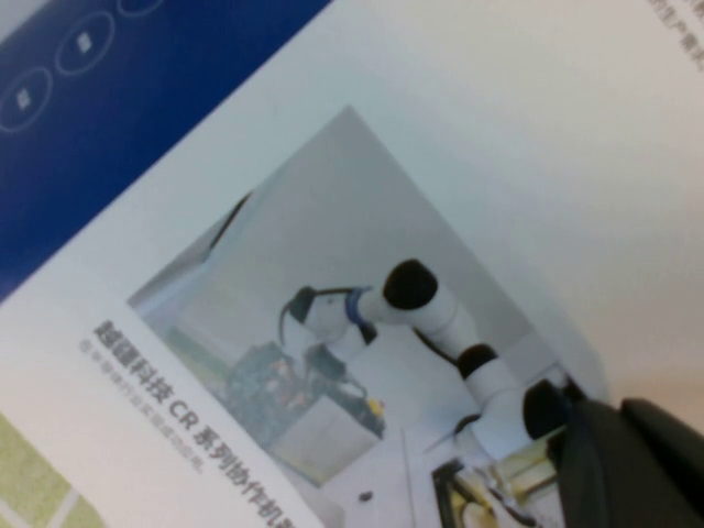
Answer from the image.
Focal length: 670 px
Distance of the point at (443, 442) from the lens? 0.122 m.
Give me the range from the camera to the point at (694, 278). 0.116 m.
How far does the point at (483, 470) lie from the point of view of this shot? 0.121 m.
Does the camera see the point at (626, 462) from a shorter distance than the point at (457, 95)? Yes.
How much distance separates the camera from the point at (538, 245)? 0.118 m.
